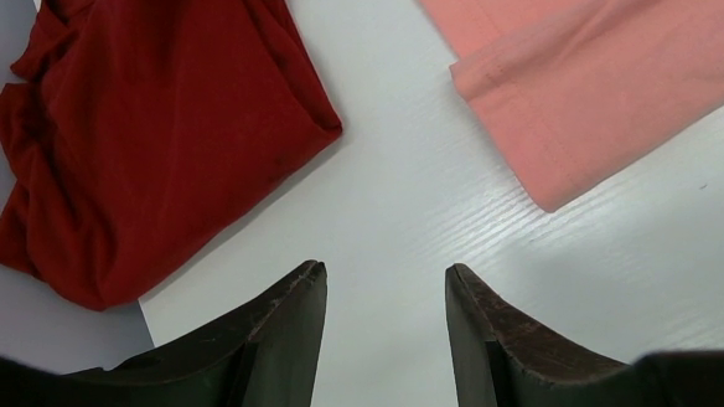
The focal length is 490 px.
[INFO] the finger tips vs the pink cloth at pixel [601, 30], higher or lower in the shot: lower
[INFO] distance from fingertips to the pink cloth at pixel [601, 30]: 0.16 m
